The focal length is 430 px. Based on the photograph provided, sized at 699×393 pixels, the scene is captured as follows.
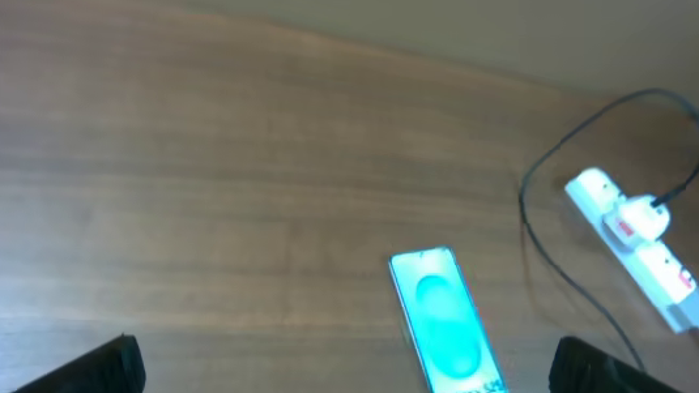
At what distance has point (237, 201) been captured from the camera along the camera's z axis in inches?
15.55

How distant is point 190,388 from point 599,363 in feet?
0.970

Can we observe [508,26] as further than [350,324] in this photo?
Yes

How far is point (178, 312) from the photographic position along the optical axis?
1.074 ft

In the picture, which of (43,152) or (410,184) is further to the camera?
(410,184)

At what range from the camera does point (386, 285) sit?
39.1cm

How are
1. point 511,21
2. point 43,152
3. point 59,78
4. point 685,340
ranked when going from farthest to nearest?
point 511,21 > point 685,340 > point 59,78 > point 43,152

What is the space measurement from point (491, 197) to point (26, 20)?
1.756 ft

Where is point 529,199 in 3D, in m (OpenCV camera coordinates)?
(0.218, 0.003, 0.510)

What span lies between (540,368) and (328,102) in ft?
1.173

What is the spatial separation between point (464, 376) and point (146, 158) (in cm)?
34.5

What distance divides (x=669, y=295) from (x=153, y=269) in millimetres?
530

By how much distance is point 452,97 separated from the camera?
57.5cm

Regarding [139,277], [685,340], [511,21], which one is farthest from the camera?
[511,21]

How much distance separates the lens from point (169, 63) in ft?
1.524

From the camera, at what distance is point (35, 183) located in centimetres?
35.2

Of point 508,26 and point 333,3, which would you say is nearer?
point 333,3

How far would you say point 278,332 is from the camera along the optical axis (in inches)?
13.40

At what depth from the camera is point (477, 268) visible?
0.431m

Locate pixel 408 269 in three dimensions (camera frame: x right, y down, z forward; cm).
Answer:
(5.6, 6.9, 39.9)

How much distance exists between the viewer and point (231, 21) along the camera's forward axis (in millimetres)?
529

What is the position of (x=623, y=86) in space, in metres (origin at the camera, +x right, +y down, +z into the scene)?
(0.446, -0.178, 0.684)

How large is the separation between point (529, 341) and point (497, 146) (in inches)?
9.84
